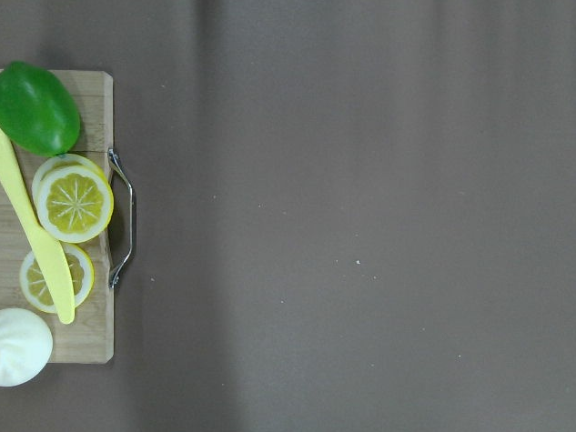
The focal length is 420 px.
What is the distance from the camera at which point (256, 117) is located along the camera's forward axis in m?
0.36

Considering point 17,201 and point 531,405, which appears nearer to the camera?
point 17,201

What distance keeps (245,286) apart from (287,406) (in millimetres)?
111

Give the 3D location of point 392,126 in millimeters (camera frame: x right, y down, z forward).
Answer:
(90, -77, 362)

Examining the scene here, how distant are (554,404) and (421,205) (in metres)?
0.22

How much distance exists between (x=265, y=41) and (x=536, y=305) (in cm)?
33.1

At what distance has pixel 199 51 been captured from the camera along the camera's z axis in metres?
0.35

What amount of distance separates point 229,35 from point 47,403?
0.35 metres

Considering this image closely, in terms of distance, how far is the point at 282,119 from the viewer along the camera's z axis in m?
0.36

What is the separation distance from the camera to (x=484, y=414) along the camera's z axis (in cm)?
37.5

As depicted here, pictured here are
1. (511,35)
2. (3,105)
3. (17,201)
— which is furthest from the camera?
(511,35)

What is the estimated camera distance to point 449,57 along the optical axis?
14.22 inches

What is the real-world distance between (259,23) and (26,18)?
194 mm

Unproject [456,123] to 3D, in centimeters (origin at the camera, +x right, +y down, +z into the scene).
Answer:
(14.6, -8.0, 36.4)

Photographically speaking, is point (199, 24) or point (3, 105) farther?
point (199, 24)

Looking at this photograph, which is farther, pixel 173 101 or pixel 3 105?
pixel 173 101

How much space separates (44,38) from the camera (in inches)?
13.79

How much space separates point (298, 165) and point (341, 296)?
0.12 m

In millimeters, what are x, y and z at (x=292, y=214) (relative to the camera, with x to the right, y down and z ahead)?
(4, -2, 362)

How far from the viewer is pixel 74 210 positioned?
32.6 centimetres

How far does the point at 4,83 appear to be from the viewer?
29.5cm

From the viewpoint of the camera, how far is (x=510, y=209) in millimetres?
368

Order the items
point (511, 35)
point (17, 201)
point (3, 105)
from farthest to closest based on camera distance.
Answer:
point (511, 35), point (17, 201), point (3, 105)
